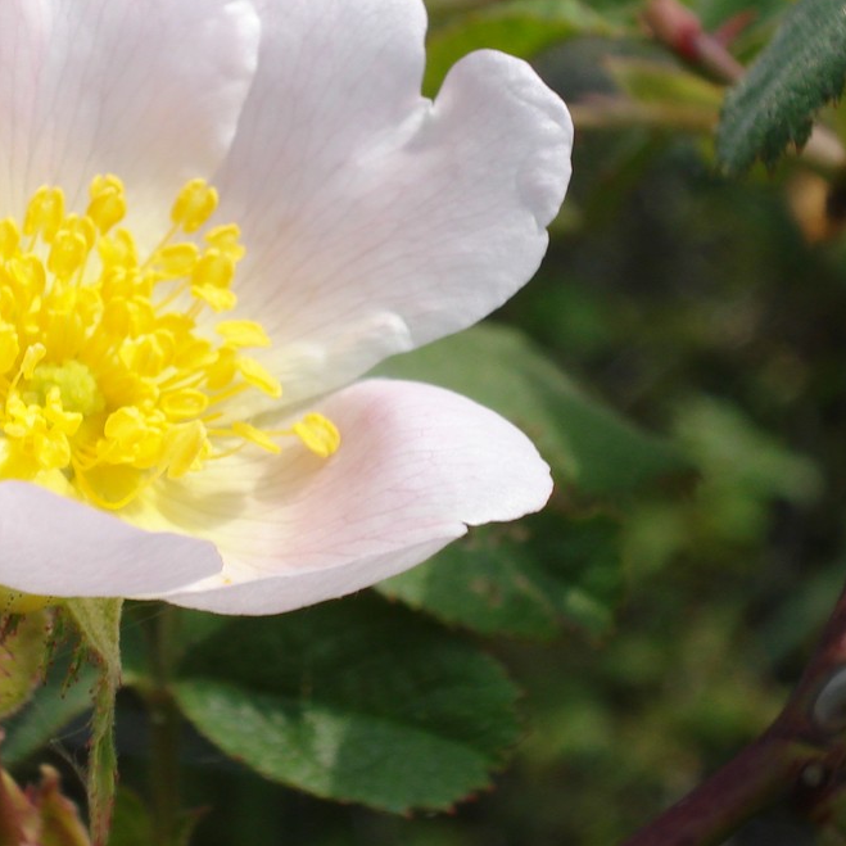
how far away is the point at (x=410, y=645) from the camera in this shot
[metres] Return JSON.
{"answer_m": 0.120}

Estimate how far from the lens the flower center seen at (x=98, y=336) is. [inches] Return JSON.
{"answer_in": 4.8}

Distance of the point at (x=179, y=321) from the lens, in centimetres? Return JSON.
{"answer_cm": 12.1}

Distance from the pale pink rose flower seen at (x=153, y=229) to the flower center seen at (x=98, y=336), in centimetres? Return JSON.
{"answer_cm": 0.6}

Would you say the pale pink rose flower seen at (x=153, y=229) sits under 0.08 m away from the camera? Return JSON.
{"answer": false}

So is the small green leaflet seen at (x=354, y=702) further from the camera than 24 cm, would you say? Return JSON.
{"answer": false}

